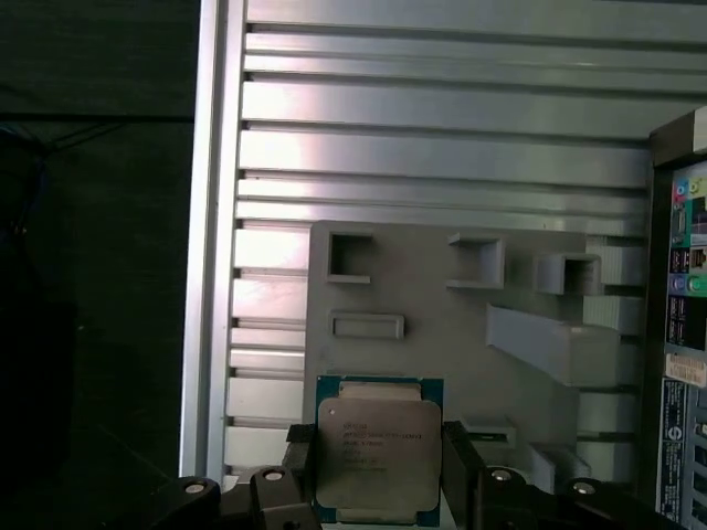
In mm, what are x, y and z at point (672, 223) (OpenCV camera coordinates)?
(243, -35, 329)

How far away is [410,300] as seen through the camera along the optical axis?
345 mm

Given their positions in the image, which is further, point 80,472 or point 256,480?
point 80,472

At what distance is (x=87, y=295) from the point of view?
47.55 inches

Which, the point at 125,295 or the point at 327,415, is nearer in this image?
the point at 327,415

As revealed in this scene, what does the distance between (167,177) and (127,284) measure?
317 millimetres

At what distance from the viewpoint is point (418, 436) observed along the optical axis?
0.492 ft

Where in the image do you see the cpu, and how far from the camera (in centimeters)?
(378,457), 14.9 centimeters

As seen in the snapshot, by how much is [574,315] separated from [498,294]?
6.3 cm

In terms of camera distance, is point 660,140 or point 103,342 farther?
point 103,342

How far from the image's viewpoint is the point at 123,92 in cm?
121.4

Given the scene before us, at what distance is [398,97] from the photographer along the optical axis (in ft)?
1.16

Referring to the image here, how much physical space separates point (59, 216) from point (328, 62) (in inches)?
46.07

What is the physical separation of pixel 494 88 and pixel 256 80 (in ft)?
0.64

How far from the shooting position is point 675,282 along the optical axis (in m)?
0.33

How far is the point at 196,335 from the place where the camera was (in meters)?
0.35

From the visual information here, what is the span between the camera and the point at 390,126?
35.4 centimetres

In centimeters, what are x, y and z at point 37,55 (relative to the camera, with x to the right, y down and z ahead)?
(-88.3, -60.1, 121.8)
